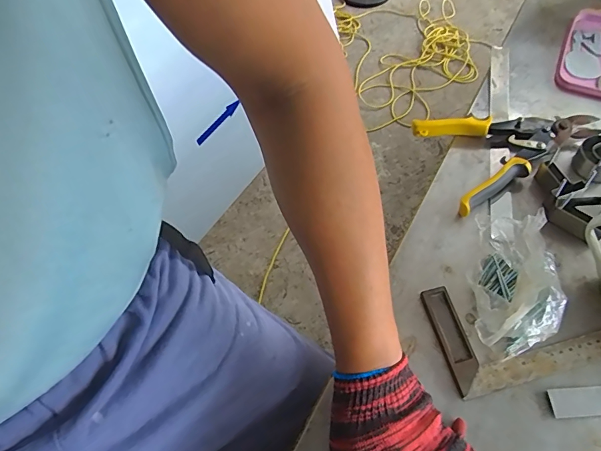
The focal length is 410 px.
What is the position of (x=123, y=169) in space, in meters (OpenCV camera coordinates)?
(-0.109, -0.034, 0.273)

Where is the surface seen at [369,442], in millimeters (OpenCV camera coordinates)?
(55, 171, 312)

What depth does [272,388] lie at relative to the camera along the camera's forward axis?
1.371 feet

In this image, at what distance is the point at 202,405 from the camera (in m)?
0.396

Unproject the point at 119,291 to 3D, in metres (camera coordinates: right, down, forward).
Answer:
(-0.135, 0.051, 0.326)

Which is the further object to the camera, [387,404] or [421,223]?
[421,223]

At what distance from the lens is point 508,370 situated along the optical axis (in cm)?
37.6

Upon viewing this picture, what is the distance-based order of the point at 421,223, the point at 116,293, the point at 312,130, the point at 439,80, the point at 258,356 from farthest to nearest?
the point at 439,80 → the point at 421,223 → the point at 258,356 → the point at 116,293 → the point at 312,130

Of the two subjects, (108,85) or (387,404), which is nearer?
(108,85)

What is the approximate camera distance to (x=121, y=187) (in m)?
0.276

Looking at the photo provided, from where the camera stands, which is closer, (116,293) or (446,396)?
(116,293)

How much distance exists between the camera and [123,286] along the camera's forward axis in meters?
0.326

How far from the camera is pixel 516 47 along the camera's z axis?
2.120ft

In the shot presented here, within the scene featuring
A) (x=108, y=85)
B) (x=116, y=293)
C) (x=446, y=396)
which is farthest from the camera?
(x=446, y=396)

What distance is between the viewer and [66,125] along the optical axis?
0.748ft

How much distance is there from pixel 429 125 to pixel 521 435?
1.247ft

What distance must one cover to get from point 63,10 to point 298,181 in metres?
0.160

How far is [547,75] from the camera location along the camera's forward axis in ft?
1.960

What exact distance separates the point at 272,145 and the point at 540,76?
1.659 ft

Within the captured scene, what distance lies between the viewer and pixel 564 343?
380 mm

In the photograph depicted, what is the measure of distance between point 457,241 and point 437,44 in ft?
5.377

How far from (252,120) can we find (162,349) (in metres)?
0.221

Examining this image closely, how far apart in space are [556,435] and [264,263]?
3.507 ft
